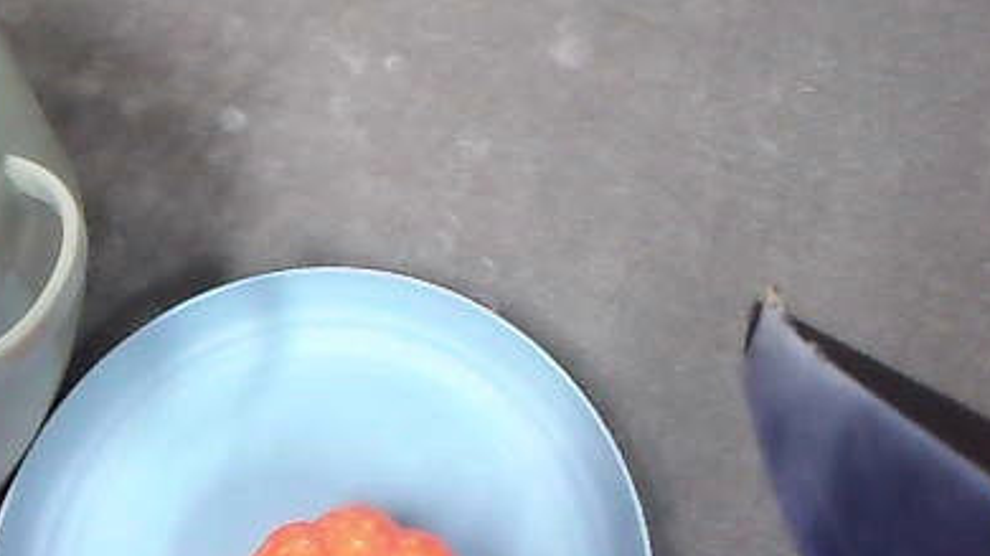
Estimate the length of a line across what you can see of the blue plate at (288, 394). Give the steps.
Actual span ≈ 19.4 cm
Edge pixels: (8, 496), (635, 496)
Span in the image = 635 − 8 = 627 px
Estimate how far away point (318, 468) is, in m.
0.383
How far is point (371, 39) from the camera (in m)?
0.497
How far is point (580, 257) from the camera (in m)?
0.426
